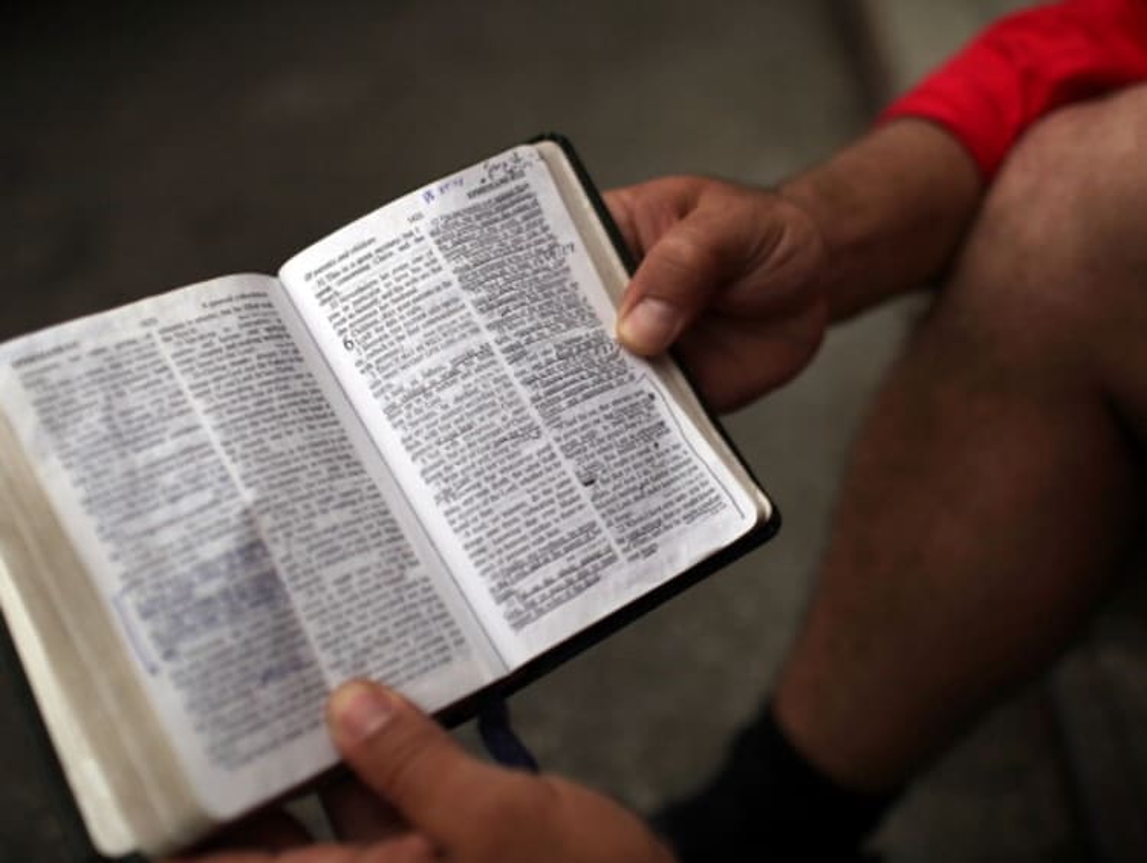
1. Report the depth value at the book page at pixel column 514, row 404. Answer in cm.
about 43.0 centimetres
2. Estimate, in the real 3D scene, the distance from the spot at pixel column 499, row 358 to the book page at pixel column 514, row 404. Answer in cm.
about 1.5 centimetres
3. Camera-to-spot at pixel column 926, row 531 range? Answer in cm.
about 52.4 centimetres
